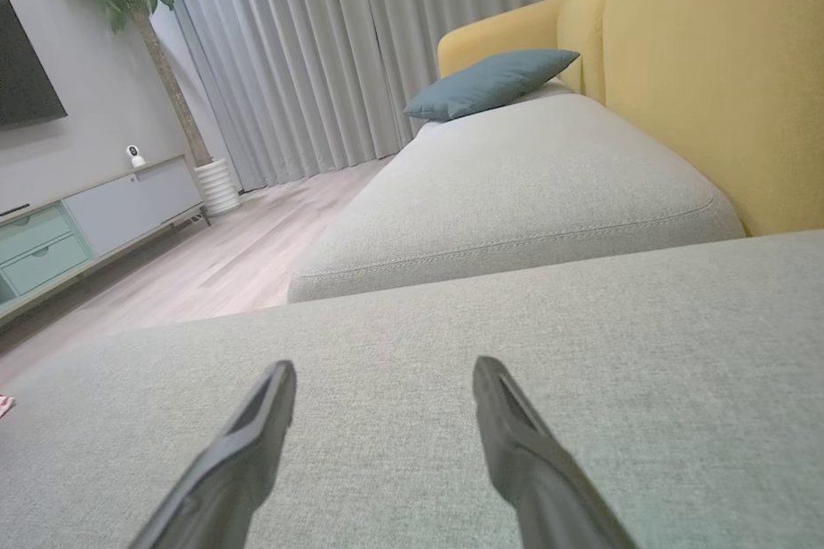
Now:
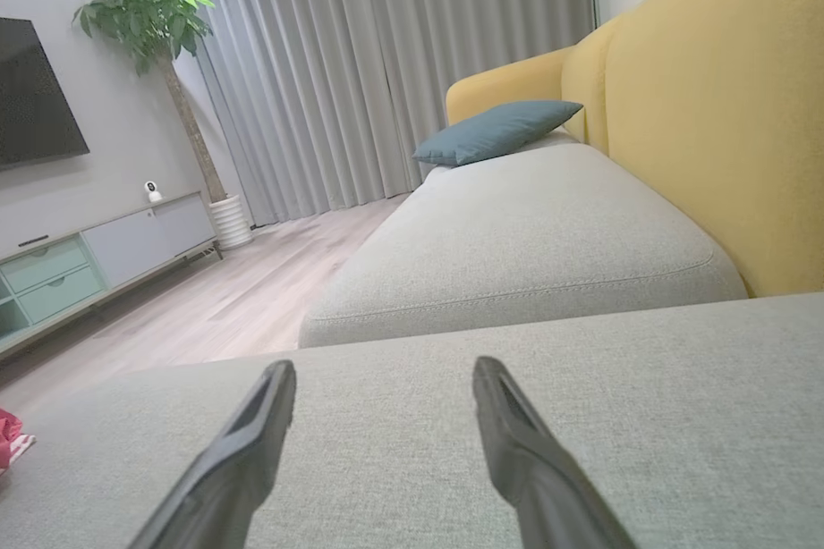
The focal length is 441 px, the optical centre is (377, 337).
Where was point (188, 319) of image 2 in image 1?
[177, 287]
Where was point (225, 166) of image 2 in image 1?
[209, 128]
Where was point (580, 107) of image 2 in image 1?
[576, 56]
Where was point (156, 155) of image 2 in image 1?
[136, 117]
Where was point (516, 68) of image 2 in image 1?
[510, 16]
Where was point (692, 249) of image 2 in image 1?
[691, 193]
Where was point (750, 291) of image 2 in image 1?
[749, 234]
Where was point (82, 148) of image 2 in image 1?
[59, 112]
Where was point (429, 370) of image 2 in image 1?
[419, 315]
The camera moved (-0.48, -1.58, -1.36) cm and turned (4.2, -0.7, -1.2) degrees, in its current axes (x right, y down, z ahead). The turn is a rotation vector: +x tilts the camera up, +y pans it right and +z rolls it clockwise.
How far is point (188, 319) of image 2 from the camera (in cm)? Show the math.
Match in image 1: (177, 287)
Lens distortion: small
With the camera's turn undone = (177, 287) rotated by (-4.2, 0.7, 1.2) degrees = (185, 316)
Shift in x = 185 - 188 = -3 px, too small to triangulate
Estimated depth ≈ 202.3 cm
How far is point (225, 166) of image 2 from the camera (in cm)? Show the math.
Match in image 1: (209, 128)
Lens distortion: small
With the camera's turn undone = (209, 128) rotated by (-4.2, 0.7, 1.2) degrees = (224, 164)
Shift in y = 164 - 166 = -2 px, too small to triangulate
Estimated depth ≈ 387.7 cm
